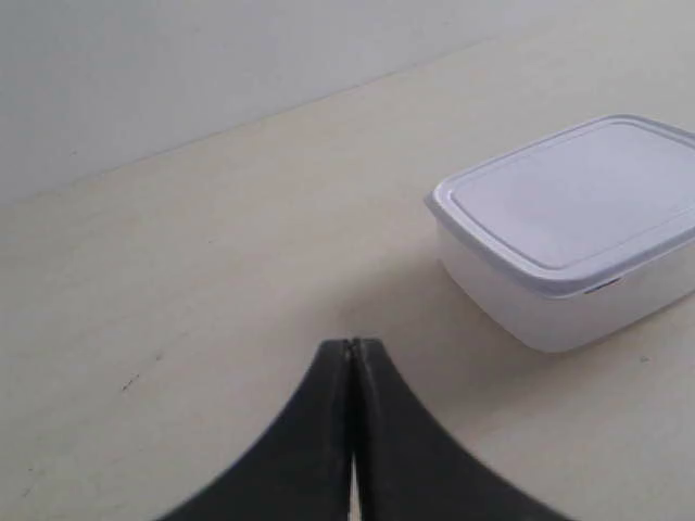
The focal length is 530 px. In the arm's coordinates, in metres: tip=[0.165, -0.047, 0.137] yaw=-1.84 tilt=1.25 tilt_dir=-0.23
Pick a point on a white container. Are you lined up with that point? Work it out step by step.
White container: at (568, 232)
Going straight down, the gripper lands: below the image
Offset right in the image ≈ 0.112 m
Offset up in the image ≈ 0.164 m
Image right, in the arm's axes = (cos(yaw), sin(yaw)) = (cos(-1.84), sin(-1.84)) = (-0.266, -0.964)
Image up, in the arm's axes = (-sin(yaw), cos(yaw)) = (0.964, -0.266)
Move = offset right × image right + offset up × image up = 0.112 × (-0.266, -0.964) + 0.164 × (0.964, -0.266) = (0.128, -0.152) m
New position = tip + move = (0.165, -0.047) + (0.128, -0.152) = (0.293, -0.199) m
Distance to move = √(0.128² + (-0.152)²) = 0.199 m
Lined up (within 0.02 m)? 0.199 ≥ 0.02, so no
